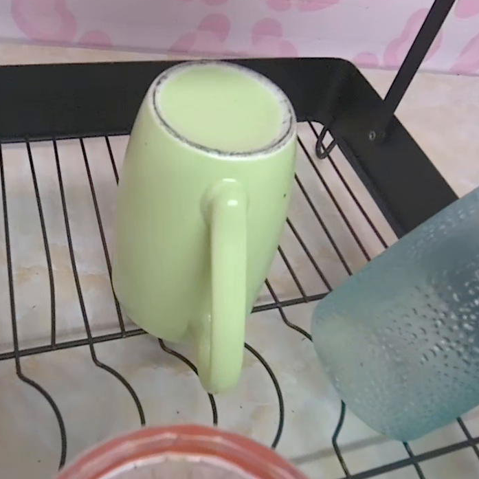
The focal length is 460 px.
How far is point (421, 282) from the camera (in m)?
0.190
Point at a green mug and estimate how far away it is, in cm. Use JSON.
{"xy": [209, 153], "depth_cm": 16.1}
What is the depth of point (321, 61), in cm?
32.6
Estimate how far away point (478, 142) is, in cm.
41.7
